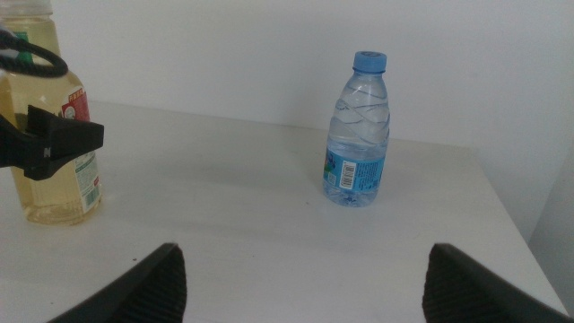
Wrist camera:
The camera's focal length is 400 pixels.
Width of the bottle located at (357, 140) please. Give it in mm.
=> 62 mm
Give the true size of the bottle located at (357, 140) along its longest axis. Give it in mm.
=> 171 mm
